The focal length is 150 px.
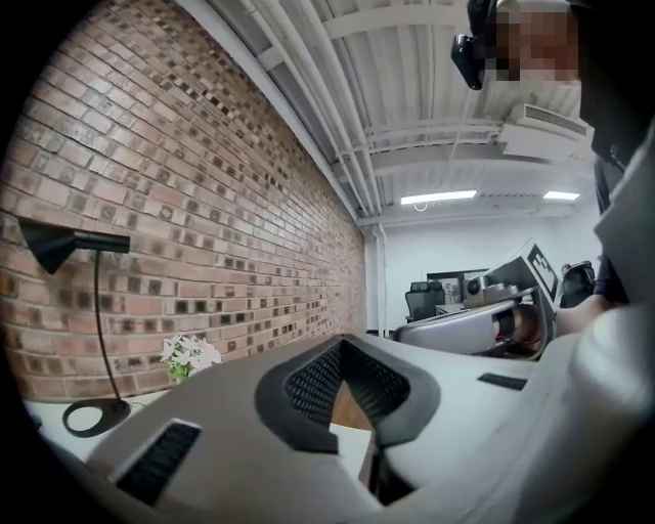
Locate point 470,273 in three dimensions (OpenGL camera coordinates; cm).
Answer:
(281.7, -36.1, -275.2)

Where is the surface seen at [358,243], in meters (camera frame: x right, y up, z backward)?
(0.384, 0.287, -3.099)

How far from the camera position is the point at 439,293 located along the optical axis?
237.9 cm

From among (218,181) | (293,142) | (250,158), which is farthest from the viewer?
(293,142)

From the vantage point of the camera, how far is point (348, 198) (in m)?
2.69

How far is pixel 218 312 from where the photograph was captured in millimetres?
506

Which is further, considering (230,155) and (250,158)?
(250,158)

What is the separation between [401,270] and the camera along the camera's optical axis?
3.14m

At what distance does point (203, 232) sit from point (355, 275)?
2331 millimetres

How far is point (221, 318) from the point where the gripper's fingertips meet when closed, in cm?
66.4

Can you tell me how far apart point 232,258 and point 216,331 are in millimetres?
312

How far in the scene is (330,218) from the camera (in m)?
1.73

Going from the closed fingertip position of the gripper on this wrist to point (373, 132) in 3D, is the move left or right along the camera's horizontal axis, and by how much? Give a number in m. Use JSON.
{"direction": "right", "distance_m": 0.375}

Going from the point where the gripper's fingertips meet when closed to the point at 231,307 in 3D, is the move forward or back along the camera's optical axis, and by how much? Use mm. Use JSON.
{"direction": "forward", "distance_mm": 458}

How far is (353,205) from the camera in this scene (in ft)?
9.98

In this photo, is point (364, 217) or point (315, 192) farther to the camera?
point (364, 217)

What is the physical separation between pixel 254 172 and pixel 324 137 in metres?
1.42

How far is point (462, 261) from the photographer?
9.245ft

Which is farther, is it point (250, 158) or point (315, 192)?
point (315, 192)

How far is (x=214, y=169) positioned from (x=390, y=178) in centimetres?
257.7

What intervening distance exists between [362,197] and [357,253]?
103.3 cm

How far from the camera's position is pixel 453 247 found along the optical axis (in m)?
2.92

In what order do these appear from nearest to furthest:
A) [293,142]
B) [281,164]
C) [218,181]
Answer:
[218,181], [281,164], [293,142]

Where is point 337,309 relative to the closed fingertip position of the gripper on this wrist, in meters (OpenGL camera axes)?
(-0.036, -0.545, -1.596)

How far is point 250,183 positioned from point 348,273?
5.785 feet

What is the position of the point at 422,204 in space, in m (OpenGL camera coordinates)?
(1.672, 1.080, -2.842)

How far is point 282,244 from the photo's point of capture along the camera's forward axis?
3.065ft
